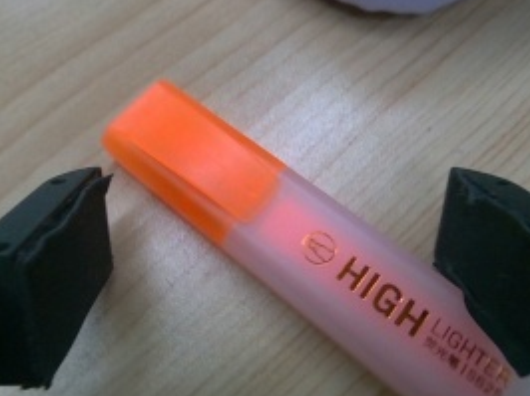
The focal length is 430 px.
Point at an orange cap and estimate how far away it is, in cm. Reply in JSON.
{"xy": [204, 168], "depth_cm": 9.7}
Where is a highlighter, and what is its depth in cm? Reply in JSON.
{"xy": [369, 293], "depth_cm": 8.7}
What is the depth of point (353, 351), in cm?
8.8
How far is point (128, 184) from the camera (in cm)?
11.2
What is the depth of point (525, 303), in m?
0.07
